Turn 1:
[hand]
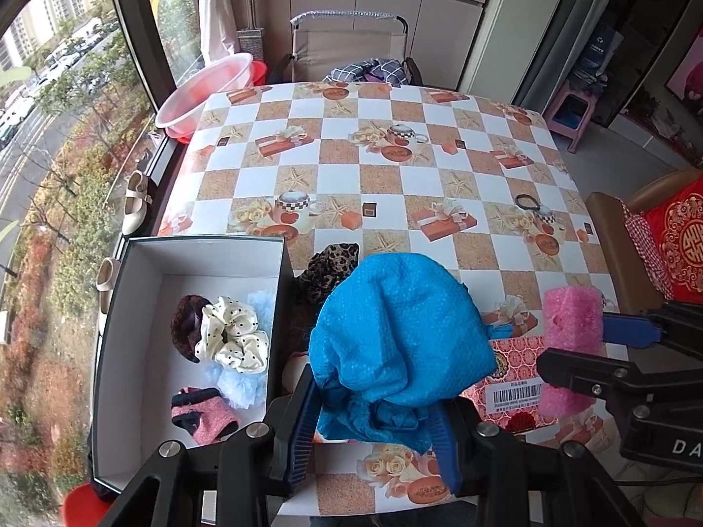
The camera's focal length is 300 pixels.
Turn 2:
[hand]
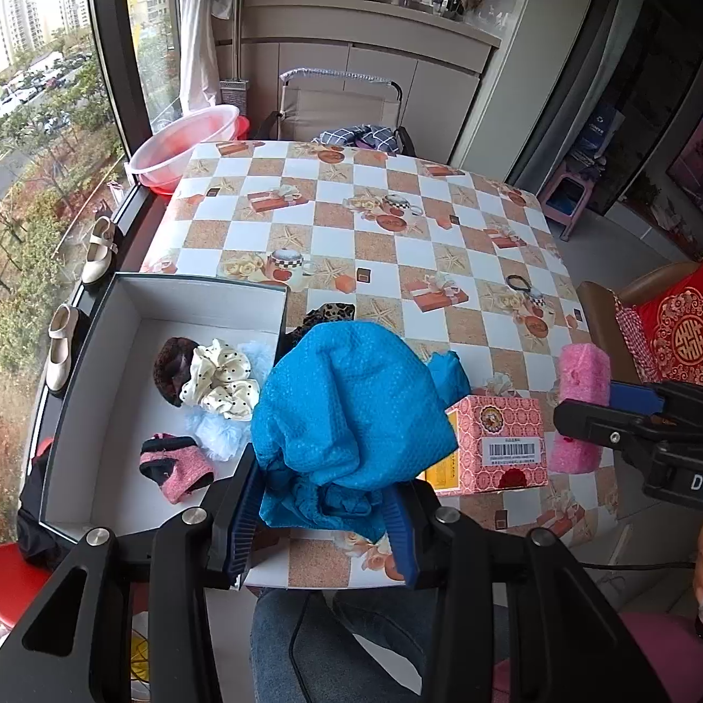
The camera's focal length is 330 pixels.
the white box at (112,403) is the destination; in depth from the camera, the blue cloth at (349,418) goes farther
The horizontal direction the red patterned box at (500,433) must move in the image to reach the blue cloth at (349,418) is left.
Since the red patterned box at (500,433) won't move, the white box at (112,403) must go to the right in the image to meet it.
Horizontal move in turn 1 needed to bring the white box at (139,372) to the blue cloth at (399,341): right.
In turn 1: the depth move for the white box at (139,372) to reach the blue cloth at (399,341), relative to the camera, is closer
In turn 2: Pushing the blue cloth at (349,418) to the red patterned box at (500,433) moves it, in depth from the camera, farther
